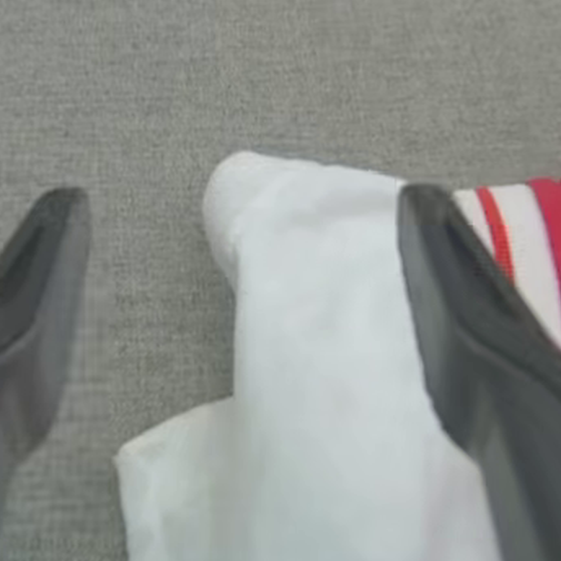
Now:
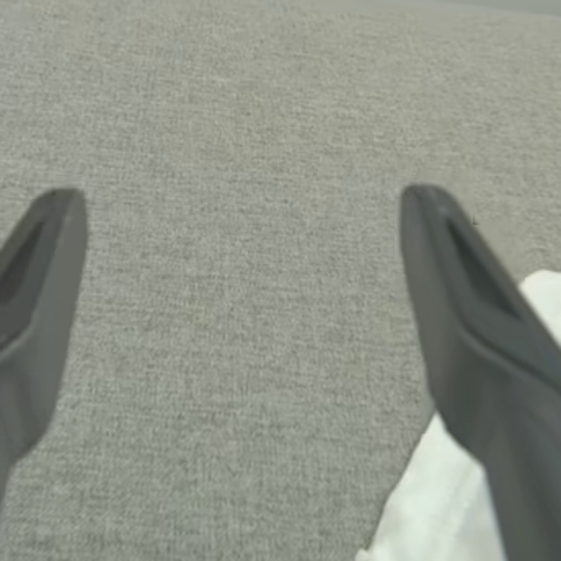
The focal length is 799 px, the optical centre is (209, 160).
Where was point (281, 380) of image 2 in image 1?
[284, 148]
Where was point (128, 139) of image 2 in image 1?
out of view
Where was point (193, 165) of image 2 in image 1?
out of view
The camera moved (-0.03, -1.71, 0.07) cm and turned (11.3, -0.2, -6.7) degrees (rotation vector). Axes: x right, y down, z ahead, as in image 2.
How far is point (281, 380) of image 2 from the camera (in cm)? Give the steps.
Same point in image 1: (284, 148)
Lens distortion: small
Without the rotation = (284, 148) rotated by (-11.3, 0.2, 6.7) degrees = (280, 316)
Disparity in y = 316 − 380 = -64 px
Pixels from centre = 316 − 160 = 156 px
Depth = (focal length × move down − pixels from centre × move ahead) ÷ disparity = (799 × (-1.71) − 156 × 0.07) ÷ (-64) = (-1366.29 − 10.92) ÷ (-64) = -1377.21 ÷ (-64) = 21.5 cm
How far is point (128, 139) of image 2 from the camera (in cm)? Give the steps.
Same point in image 1: out of view, so can't triangulate
Depth by eye ≈ 27.7 cm
